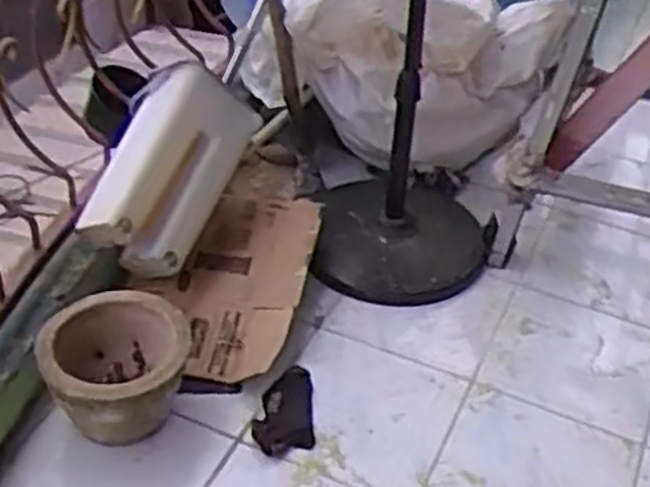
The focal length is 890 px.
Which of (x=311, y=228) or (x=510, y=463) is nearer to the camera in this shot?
(x=510, y=463)

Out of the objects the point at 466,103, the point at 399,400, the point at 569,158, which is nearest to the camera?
the point at 399,400

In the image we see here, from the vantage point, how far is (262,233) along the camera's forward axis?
1744 millimetres

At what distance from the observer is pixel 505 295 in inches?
69.84

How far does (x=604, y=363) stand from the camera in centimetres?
161.5

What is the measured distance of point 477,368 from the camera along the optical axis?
1.604m

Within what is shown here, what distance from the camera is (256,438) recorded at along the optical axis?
4.796 ft

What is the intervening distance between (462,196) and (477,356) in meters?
0.470

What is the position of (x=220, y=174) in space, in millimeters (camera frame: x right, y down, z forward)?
(-203, -135, 1727)

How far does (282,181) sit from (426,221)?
0.363 meters

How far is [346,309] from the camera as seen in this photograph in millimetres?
1720

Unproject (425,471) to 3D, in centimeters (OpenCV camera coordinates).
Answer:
(16.0, 36.4, 141.2)

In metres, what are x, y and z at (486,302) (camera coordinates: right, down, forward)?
(0.320, 0.117, 1.757)

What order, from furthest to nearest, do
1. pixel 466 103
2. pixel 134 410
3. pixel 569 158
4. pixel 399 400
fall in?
pixel 466 103
pixel 569 158
pixel 399 400
pixel 134 410

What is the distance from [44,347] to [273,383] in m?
0.386

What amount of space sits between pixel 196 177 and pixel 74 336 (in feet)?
1.339

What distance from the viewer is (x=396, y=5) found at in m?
1.702

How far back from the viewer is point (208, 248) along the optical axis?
1738 millimetres

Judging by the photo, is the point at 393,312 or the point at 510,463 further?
the point at 393,312

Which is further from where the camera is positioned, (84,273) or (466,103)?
(466,103)

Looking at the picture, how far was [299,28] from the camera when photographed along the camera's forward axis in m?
1.776

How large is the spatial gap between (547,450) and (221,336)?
605mm

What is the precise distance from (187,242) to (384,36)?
0.582 metres
